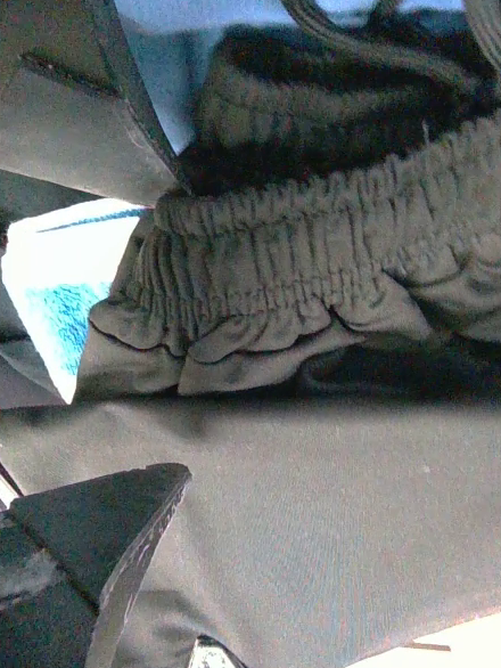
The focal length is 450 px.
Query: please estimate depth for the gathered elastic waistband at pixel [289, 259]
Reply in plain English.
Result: About 11.9cm from the camera.
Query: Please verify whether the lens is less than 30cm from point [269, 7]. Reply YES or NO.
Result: YES
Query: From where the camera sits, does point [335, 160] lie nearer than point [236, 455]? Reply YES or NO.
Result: YES
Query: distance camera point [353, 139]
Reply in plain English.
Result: 12.2cm.
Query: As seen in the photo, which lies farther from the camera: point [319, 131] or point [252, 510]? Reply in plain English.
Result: Point [252, 510], by depth.
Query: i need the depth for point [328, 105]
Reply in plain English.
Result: That's 11.8cm.
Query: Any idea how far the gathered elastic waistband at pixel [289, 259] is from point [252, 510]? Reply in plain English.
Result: roughly 9.9cm
